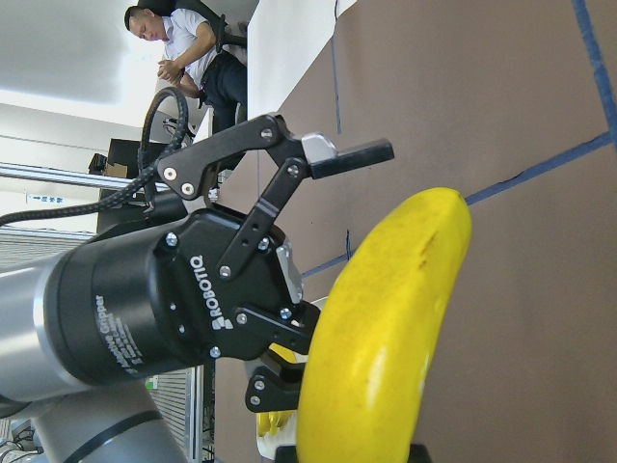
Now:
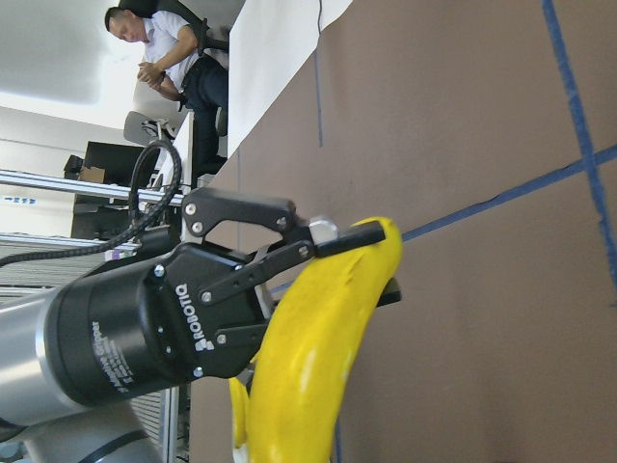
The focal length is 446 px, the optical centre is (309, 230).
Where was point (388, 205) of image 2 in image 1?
[408, 188]
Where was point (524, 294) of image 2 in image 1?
[550, 272]
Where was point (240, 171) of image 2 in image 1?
[259, 165]
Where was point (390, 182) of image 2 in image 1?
[410, 165]
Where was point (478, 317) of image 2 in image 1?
[502, 298]
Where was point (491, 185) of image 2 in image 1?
[513, 163]
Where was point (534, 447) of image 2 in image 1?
[561, 427]
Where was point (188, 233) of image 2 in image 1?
moved
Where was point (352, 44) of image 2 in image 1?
[369, 29]
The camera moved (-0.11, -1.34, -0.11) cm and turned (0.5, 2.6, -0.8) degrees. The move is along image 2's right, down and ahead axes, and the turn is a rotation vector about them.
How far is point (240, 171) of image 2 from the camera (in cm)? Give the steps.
Same point in image 1: (259, 165)
Lens distortion: small
Without the rotation = (259, 165) rotated by (-0.5, -2.6, 0.8) degrees = (239, 168)
Disparity in y = 168 - 171 = -3 px, too small to triangulate
Estimated depth ~ 108.9 cm
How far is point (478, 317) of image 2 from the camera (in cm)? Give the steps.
Same point in image 1: (502, 298)
Lens distortion: small
Without the rotation = (502, 298) rotated by (-0.5, -2.6, 0.8) degrees = (478, 303)
Disparity in y = 303 - 317 = -14 px
Pixels from centre = 303 - 230 = 73 px
Depth = (focal length * move down - pixels from centre * move ahead) / disparity = (446 * (-1.34) - 73 * (-0.11)) / (-14) = (-597.64 - (-8.03)) / (-14) = -589.61 / (-14) = 42.1 cm
